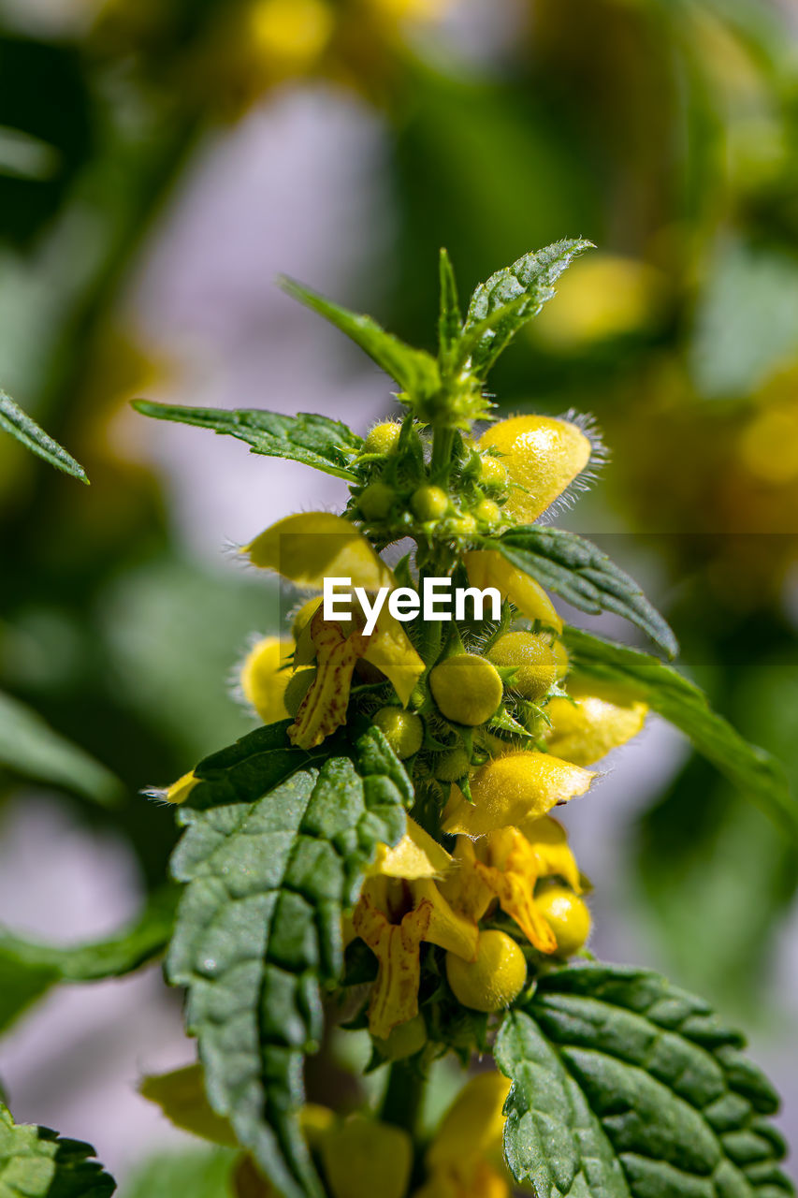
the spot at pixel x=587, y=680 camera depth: 18.7 centimeters
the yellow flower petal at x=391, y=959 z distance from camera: 16.3 centimeters
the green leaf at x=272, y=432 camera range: 16.0 centimeters
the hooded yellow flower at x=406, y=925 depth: 16.4 centimeters
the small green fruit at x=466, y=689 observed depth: 16.2 centimeters
